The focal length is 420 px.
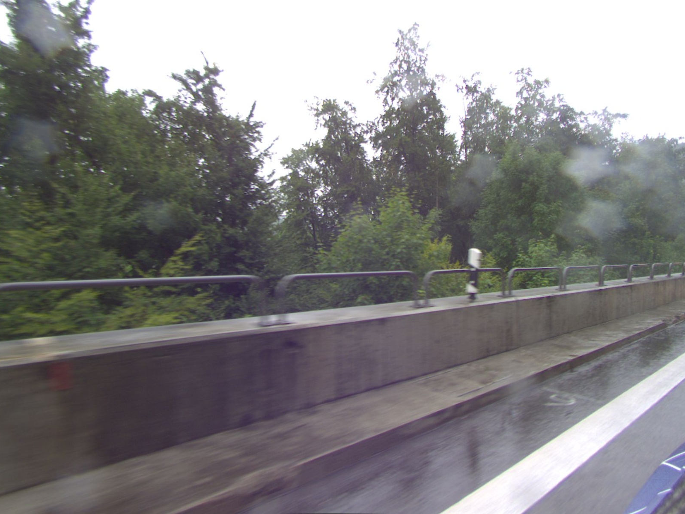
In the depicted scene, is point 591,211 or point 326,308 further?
point 591,211

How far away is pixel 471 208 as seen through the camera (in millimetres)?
32974

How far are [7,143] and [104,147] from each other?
11.8 feet

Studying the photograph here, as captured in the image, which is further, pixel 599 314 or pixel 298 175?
pixel 298 175

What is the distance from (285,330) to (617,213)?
21149 mm

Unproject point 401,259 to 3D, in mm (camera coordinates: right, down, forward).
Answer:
(2204, 92, 16037)

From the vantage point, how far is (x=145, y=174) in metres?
17.4

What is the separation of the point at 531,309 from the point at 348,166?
78.3 ft

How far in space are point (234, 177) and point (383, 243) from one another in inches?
254

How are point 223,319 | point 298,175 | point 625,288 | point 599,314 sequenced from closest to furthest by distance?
point 599,314
point 625,288
point 223,319
point 298,175

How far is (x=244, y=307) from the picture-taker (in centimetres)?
1415

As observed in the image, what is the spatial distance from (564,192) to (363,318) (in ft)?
49.9

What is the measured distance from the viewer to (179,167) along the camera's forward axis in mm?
14012

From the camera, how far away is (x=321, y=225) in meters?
31.3

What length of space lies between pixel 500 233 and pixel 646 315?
49.0 feet

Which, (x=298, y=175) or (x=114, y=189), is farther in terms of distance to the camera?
(x=298, y=175)

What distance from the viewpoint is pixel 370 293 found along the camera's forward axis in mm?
13685

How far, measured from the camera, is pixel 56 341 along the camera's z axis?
986 cm

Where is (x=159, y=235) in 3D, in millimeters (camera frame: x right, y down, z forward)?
(-6618, -740, 15257)

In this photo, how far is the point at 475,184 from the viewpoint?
33.4 meters

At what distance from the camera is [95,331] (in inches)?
379

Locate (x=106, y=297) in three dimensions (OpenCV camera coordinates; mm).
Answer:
(-7534, 1244, 13436)

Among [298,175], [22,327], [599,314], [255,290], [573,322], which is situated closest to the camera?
[573,322]
